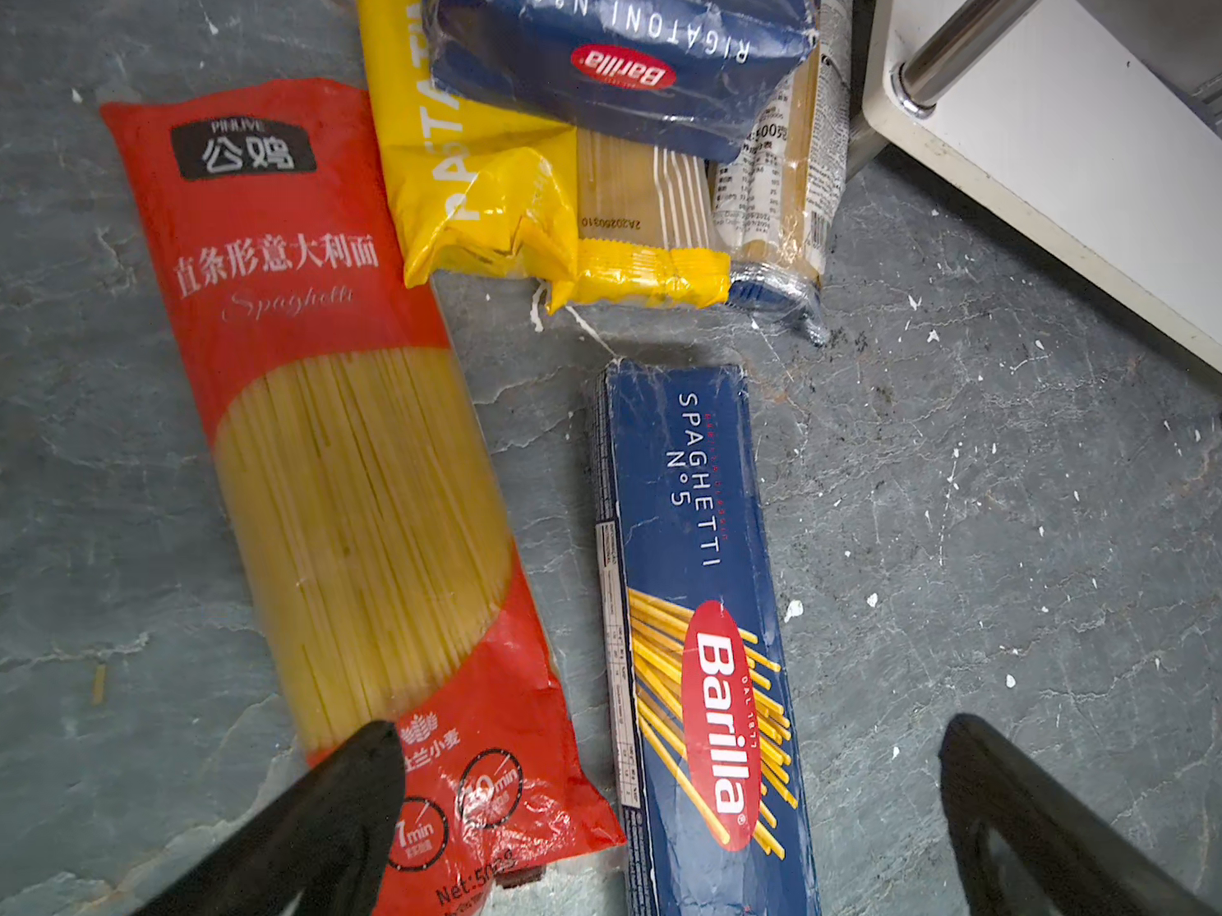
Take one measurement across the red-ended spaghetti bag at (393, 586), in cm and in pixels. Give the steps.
True span ≈ 26.1 cm
Endpoints: (229, 93), (492, 884)
Span in the image = √((492 - 229)² + (884 - 93)²) = 834 px
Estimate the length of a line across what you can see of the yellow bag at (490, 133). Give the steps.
True span ≈ 7.3 cm
Endpoints: (380, 150), (562, 123)
Span in the image = √((562 - 380)² + (150 - 123)²) = 184 px
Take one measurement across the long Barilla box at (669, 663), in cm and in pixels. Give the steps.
True span ≈ 7.4 cm
Endpoints: (608, 670), (782, 652)
Span in the image = √((782 - 608)² + (670 - 652)²) = 175 px
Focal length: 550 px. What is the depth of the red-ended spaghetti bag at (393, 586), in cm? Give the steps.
Distance from the camera = focal length · true span / span in the image = 550 · 26.1 / 834 = 17.2 cm
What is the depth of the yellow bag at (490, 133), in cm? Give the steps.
Distance from the camera = focal length · true span / span in the image = 550 · 7.3 / 184 = 21.8 cm
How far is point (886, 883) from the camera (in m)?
0.27
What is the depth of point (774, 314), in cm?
29.2
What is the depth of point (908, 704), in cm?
29.4
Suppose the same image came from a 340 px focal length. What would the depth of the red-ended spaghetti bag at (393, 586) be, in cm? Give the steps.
Distance from the camera = focal length · true span / span in the image = 340 · 26.1 / 834 = 10.6 cm
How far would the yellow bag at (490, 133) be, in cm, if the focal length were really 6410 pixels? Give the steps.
Distance from the camera = focal length · true span / span in the image = 6410 · 7.3 / 184 = 254.3 cm
